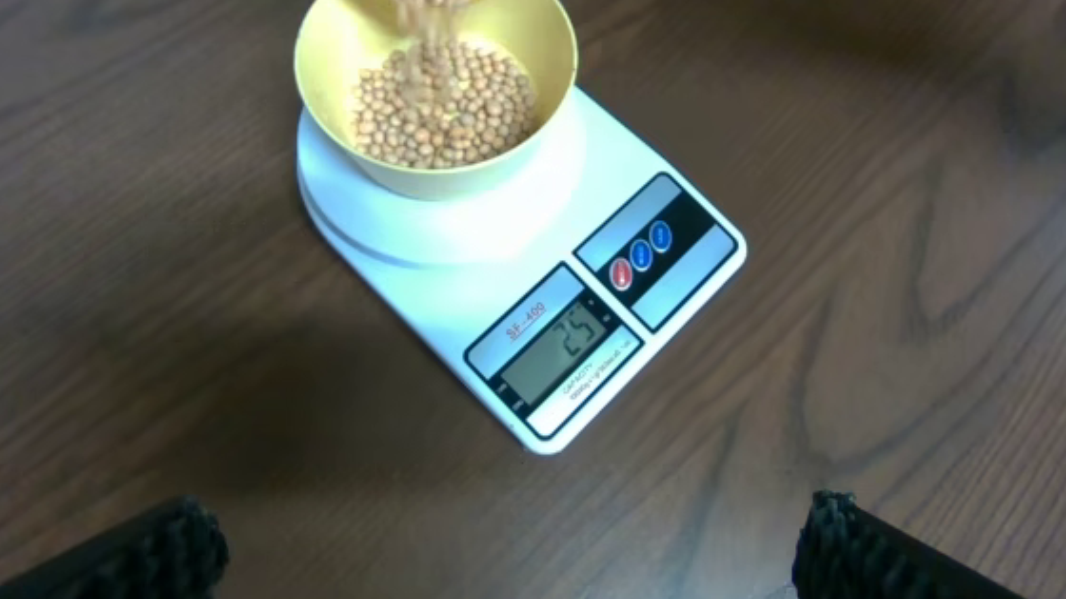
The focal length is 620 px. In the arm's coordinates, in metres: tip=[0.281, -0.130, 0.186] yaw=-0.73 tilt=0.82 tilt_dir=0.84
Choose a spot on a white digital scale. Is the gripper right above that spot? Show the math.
White digital scale: at (545, 274)
Going straight down, the gripper lands at: (508, 550)
Gap right in the image ≈ 0.016 m
Gap up in the image ≈ 0.123 m
Image right, in the arm's axes = (cos(yaw), sin(yaw)) = (cos(-0.73), sin(-0.73)) = (0.745, -0.667)
Image up, in the arm's axes = (-sin(yaw), cos(yaw)) = (0.667, 0.745)
Move = gap right × image right + gap up × image up = 0.016 × (0.745, -0.667) + 0.123 × (0.667, 0.745) = (0.094, 0.081) m
Target = tip + move = (0.281, -0.130) + (0.094, 0.081) = (0.375, -0.049) m
Length of the move = √(0.094² + 0.081²) = 0.124 m
Lined up (within 0.02 m)? 0.124 ≥ 0.02, so no
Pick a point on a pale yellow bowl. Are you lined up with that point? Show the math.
Pale yellow bowl: at (351, 35)
Going straight down, the gripper lands at: (508, 550)
Gap right in the image ≈ -0.077 m
Gap up in the image ≈ 0.225 m
Image right, in the arm's axes = (cos(yaw), sin(yaw)) = (cos(-0.73), sin(-0.73)) = (0.745, -0.667)
Image up, in the arm's axes = (-sin(yaw), cos(yaw)) = (0.667, 0.745)
Move = gap right × image right + gap up × image up = -0.077 × (0.745, -0.667) + 0.225 × (0.667, 0.745) = (0.093, 0.219) m
Target = tip + move = (0.281, -0.130) + (0.093, 0.219) = (0.374, 0.089) m
Length of the move = √(0.093² + 0.219²) = 0.238 m
Lined up (within 0.02 m)? 0.238 ≥ 0.02, so no
